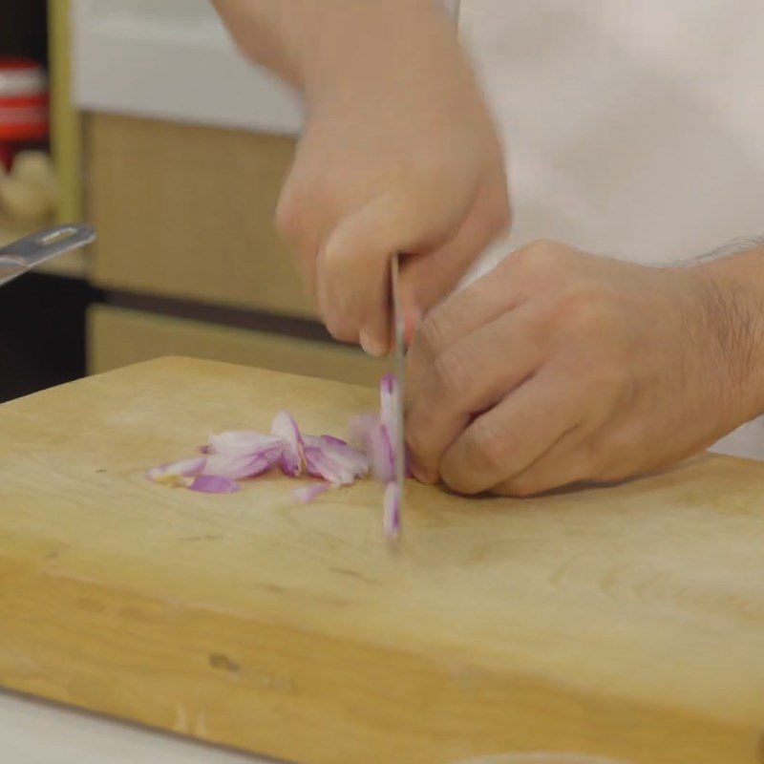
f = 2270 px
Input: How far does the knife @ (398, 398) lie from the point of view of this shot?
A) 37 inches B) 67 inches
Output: A)
